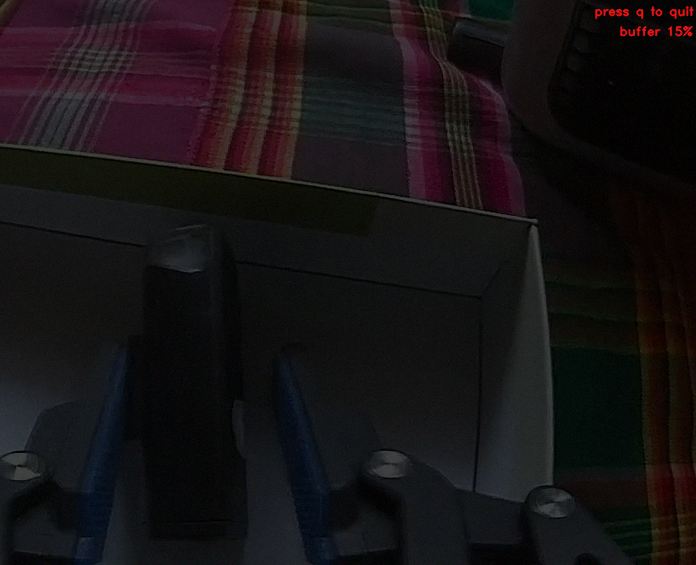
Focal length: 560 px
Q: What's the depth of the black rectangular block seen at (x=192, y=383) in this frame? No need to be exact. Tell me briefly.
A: I'd say 4 inches.
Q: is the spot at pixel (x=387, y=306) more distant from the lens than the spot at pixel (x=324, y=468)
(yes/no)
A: Yes.
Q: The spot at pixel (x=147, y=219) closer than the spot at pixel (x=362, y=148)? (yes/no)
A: Yes.
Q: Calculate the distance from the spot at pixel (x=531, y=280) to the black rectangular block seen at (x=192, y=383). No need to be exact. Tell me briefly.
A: About 3 inches.
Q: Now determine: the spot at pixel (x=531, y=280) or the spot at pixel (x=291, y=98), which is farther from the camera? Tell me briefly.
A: The more distant is the spot at pixel (x=291, y=98).
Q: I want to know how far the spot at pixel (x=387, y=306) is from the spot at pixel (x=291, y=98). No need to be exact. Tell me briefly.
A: Estimated: 3 inches.
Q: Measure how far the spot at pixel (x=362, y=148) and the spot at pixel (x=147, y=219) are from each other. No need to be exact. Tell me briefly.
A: Around 3 inches, point to point.
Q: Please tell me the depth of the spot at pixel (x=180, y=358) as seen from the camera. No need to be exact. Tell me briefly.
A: Around 4 inches.
